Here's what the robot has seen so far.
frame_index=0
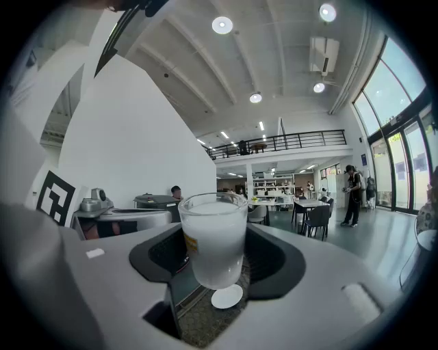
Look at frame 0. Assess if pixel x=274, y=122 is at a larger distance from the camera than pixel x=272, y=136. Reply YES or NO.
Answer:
YES.
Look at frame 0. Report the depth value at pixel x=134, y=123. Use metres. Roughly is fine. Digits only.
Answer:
1.3
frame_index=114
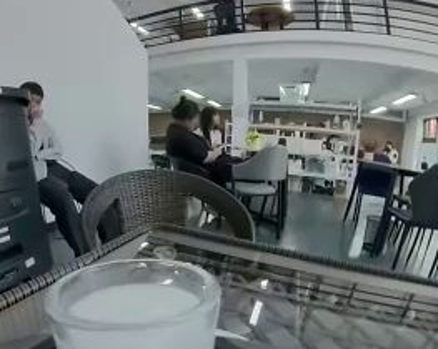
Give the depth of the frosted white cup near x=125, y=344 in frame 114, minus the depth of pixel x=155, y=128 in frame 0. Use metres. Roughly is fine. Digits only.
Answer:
-1.6
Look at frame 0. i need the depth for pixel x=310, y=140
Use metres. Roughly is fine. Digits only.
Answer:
3.6
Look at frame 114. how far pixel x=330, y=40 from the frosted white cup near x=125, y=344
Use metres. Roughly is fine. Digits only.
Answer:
4.6
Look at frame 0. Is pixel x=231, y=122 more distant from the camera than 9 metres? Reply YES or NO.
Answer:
NO.
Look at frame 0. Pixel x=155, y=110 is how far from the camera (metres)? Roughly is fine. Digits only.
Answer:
1.7
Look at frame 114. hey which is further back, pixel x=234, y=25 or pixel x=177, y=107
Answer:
pixel x=234, y=25
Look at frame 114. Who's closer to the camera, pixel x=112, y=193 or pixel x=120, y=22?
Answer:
pixel x=112, y=193
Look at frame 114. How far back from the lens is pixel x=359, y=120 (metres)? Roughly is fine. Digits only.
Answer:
4.0
